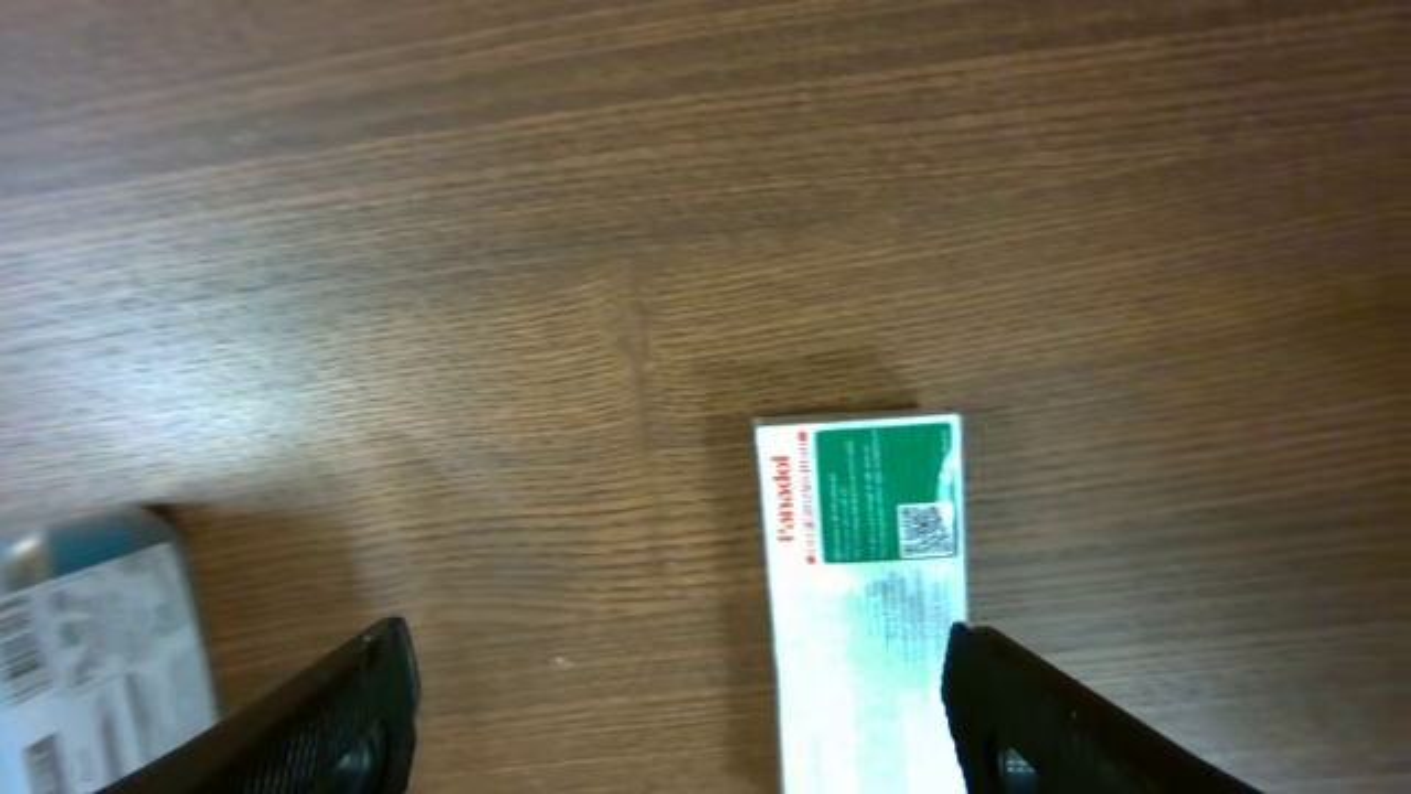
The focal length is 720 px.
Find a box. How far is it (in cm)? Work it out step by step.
Location: (867, 592)
Opposite edges: (770, 607), (968, 602)
Apparent size = sqrt((968 - 770)**2 + (607 - 602)**2) = 198 px
Real size ~ 5.1 cm
Distance from the camera = focal length * real size / apparent size = 720 * 5.1 / 198 = 18.5 cm
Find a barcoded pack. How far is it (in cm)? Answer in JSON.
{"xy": [100, 640], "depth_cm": 17.7}
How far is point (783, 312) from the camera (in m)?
0.206
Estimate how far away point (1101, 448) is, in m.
0.205
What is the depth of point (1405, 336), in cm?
20.2
